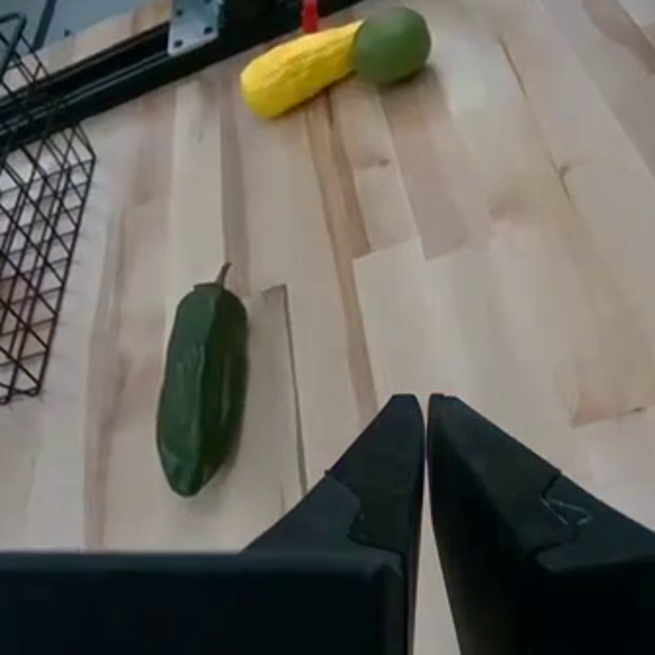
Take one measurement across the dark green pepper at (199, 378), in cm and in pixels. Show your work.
Real size ≈ 4.3 cm
Edge pixels: (165, 374), (244, 385)
Apparent size = √((244 − 165)² + (385 − 374)²) = 80 px
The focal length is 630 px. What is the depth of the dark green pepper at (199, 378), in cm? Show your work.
Distance = focal length × real size ÷ apparent size = 630 × 4.3 ÷ 80 = 33.9 cm
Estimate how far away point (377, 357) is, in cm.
34.5
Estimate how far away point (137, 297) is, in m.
0.44
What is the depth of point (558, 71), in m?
0.42
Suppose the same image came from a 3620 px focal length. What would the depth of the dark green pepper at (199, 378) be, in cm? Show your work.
Distance = focal length × real size ÷ apparent size = 3620 × 4.3 ÷ 80 = 194.6 cm
